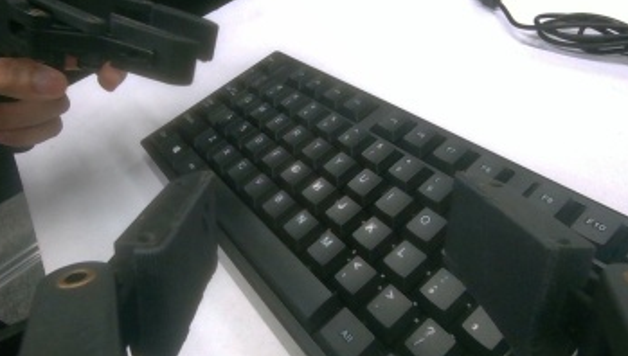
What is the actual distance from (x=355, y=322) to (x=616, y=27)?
0.809 feet

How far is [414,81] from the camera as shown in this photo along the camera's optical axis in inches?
10.88

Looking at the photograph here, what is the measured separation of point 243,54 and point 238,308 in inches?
9.59

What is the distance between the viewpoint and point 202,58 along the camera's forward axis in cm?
23.9

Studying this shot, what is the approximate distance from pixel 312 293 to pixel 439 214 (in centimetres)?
6.7

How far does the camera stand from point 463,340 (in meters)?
0.142

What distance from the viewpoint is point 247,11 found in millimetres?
417

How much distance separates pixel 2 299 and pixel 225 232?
1.198m

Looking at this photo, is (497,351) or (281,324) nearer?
(497,351)

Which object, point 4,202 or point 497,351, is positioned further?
point 4,202

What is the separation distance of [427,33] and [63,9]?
253 mm

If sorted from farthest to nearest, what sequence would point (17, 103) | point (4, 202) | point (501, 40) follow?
1. point (4, 202)
2. point (501, 40)
3. point (17, 103)

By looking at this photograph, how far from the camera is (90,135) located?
316 millimetres

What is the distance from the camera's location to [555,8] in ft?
0.989

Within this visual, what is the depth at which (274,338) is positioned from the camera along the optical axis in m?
0.173

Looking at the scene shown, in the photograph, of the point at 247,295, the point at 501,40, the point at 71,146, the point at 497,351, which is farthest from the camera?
the point at 71,146

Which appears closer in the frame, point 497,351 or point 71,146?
point 497,351

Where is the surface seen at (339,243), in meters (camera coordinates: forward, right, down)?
(0.175, 0.011, 0.029)

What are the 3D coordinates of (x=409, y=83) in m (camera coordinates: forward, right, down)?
(0.276, 0.066, -0.066)

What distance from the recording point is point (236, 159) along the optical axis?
0.231 metres

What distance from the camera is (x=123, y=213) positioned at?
0.247 meters

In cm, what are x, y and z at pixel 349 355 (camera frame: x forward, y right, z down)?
(14.4, 1.3, 6.5)

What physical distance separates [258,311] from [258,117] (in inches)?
4.80
